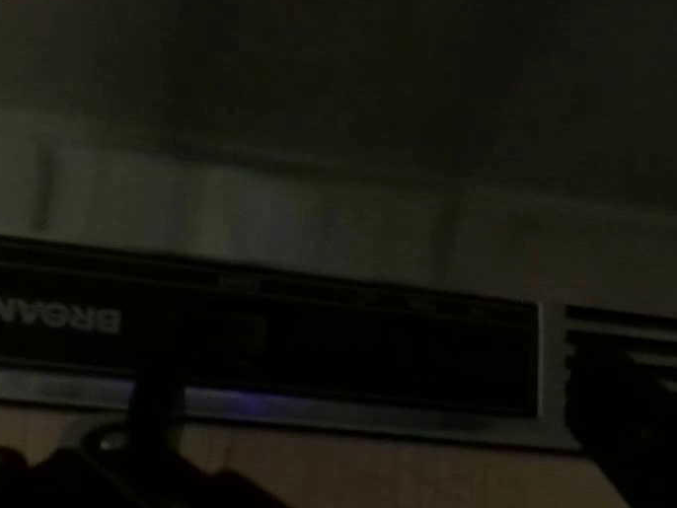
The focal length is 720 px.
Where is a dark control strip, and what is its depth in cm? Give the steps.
Position in the image: (467, 354)
Edges: (235, 391), (248, 264)
Apparent size = sqrt((248 - 235)^2 + (391 - 264)^2) = 128 px
Physical size ≈ 3.0 cm
Depth = focal length * physical size / apparent size = 720 * 3.0 / 128 = 16.9 cm
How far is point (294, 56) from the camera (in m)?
0.149
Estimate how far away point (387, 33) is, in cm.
14.2
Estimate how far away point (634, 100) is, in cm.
15.5
